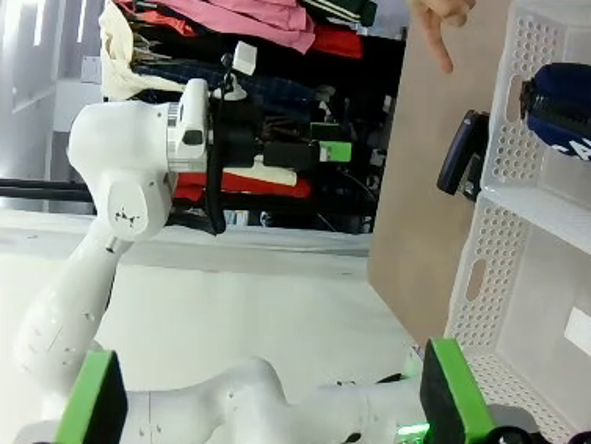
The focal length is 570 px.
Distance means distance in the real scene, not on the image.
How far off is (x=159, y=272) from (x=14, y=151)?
10.271 ft

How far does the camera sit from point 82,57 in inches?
224.76

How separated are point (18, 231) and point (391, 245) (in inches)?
61.07

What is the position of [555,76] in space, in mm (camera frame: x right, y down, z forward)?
(248, -135, 489)

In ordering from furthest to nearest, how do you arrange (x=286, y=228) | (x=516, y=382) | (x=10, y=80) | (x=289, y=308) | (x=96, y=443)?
(x=10, y=80) → (x=286, y=228) → (x=289, y=308) → (x=516, y=382) → (x=96, y=443)

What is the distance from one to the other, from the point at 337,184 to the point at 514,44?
2603mm

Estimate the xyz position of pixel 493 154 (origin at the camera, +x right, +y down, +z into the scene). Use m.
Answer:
(0.219, -0.073, 0.600)

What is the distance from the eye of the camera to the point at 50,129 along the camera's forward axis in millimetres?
5472

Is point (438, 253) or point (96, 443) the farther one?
point (438, 253)

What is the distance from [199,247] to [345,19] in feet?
3.281

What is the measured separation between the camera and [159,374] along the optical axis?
2.081 meters

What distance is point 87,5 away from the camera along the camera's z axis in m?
5.707

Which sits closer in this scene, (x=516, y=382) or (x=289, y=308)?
(x=516, y=382)

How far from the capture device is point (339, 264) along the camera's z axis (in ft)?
7.431

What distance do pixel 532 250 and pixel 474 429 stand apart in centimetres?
57.2

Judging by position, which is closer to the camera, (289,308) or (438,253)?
(438,253)

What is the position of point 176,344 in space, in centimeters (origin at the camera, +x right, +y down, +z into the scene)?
(-44.2, 46.1, 206.6)

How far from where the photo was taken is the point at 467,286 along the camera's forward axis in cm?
67.0

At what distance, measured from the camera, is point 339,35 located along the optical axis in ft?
6.204

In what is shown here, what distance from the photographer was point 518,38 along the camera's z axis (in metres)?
0.565

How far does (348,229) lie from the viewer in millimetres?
2926

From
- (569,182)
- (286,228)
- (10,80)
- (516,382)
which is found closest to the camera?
(569,182)

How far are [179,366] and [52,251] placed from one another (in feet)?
2.120
